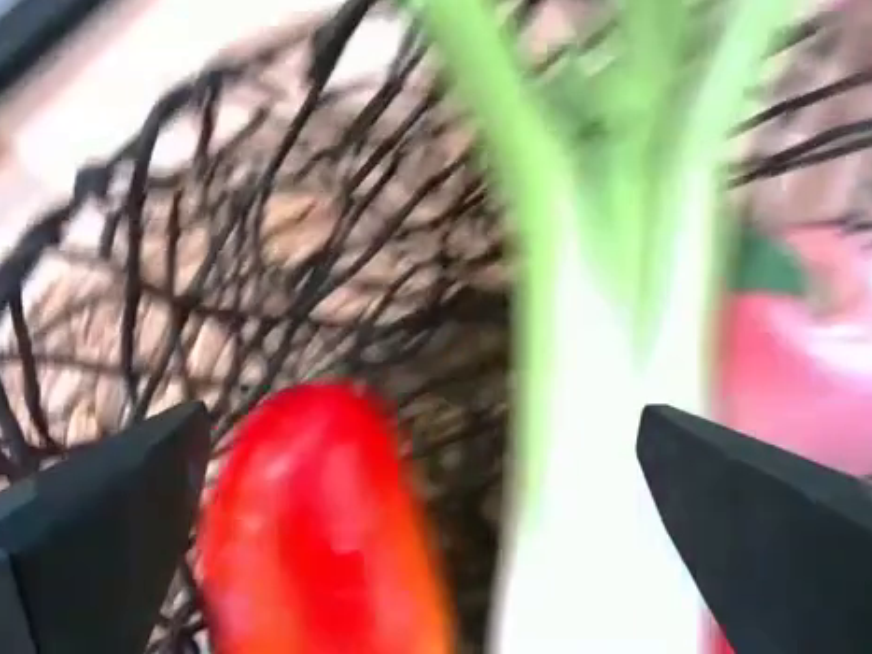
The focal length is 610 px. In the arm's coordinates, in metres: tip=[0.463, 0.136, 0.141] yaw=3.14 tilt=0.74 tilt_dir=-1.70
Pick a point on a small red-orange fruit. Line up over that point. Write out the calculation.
Small red-orange fruit: at (322, 524)
Spot straight below the gripper: (389, 472)
Gap right in the image ≈ -0.017 m
Gap up in the image ≈ -0.014 m
Image right, in the arm's axes = (cos(yaw), sin(yaw)) = (cos(3.14), sin(3.14)) = (-1.000, 0.002)
Image up, in the arm's axes = (-sin(yaw), cos(yaw)) = (-0.002, -1.000)
Move = gap right * image right + gap up * image up = -0.017 * (-1.000, 0.002) + (-0.014) * (-0.002, -1.000) = (0.017, 0.014) m
Target = tip + move = (0.463, 0.136) + (0.017, 0.014) = (0.480, 0.150) m
Length of the move = sqrt(0.017^2 + 0.014^2) = 0.022 m
Lined up already (within 0.02 m)? 0.022 >= 0.02, so no
